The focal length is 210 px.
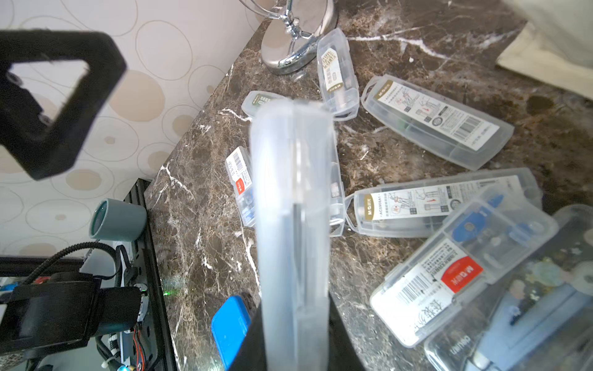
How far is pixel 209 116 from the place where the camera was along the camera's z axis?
1.471ft

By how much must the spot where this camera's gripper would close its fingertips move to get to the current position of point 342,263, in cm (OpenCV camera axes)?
(4.7, 2.5, 11.8)

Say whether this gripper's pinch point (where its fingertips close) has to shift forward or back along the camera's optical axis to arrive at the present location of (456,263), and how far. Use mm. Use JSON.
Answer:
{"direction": "forward", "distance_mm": 49}

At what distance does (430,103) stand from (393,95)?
36mm

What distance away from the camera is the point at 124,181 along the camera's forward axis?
1.739ft

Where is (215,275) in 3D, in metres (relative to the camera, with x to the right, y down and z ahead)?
(-0.116, 0.123, 0.301)

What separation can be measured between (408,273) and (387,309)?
33 mm

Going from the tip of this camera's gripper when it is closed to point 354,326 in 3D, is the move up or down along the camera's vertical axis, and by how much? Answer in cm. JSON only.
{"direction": "down", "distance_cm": 7.2}

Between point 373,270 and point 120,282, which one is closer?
point 373,270

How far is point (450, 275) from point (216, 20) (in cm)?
57.5

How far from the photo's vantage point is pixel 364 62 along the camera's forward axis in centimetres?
27.4

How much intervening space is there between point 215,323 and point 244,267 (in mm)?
67

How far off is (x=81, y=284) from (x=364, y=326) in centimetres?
37.2

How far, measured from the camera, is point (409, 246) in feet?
0.617

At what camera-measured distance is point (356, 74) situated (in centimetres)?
27.5

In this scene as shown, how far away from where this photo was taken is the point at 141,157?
520 millimetres

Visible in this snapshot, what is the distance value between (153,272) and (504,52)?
56.1 cm

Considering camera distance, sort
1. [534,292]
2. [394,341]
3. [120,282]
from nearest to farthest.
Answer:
1. [534,292]
2. [394,341]
3. [120,282]

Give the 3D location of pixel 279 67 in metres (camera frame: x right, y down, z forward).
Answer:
(-0.026, -0.183, 0.348)

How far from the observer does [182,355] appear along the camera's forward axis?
0.289 metres

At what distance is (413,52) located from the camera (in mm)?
241

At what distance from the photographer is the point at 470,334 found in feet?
0.466

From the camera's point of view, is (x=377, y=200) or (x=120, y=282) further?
(x=120, y=282)

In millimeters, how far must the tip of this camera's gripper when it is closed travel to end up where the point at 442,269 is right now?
117

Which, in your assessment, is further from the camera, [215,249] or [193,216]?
[193,216]

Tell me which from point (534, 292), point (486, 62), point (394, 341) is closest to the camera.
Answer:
point (534, 292)

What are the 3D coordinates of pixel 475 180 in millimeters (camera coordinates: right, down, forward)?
(141, -2, 162)
